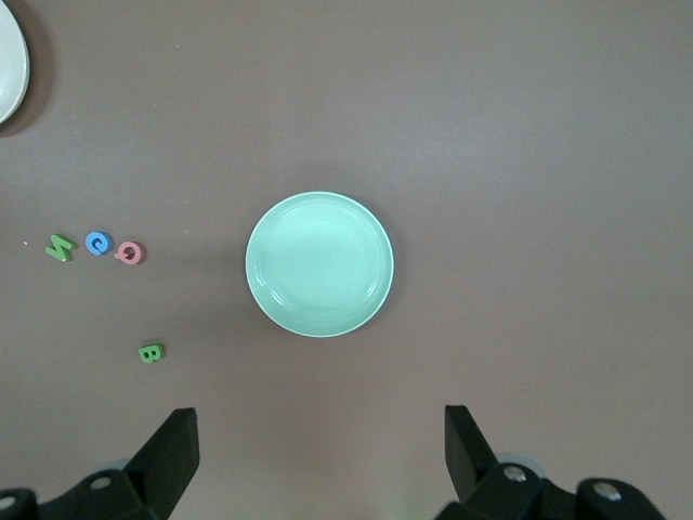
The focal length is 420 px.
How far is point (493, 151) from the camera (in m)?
0.551
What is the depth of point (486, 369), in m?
0.602
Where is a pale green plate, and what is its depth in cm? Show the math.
Position in the image: (318, 255)
Edges: (246, 264), (393, 264)
Size in pixels = 393 - 246 = 147 px
Actual size ≈ 19.8 cm
Distance = focal length · actual size / size in pixels = 420 · 19.8 / 147 = 56.6 cm
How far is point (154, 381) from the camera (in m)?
0.627
